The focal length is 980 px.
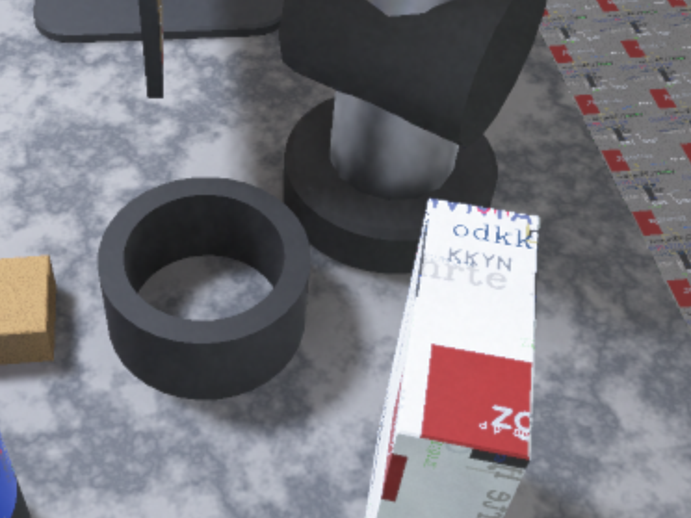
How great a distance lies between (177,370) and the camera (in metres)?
0.45

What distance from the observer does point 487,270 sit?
1.052 ft

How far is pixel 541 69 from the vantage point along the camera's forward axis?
25.07 inches

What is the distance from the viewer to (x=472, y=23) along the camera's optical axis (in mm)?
410

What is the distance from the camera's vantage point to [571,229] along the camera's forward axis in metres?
0.55

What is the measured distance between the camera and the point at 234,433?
456 mm

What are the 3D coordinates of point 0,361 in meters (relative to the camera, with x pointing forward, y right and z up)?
(0.463, -0.166, -0.050)

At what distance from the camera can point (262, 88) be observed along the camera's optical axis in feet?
1.99

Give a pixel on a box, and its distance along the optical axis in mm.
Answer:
[450,422], 285 mm

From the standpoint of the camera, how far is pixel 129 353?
1.498 ft
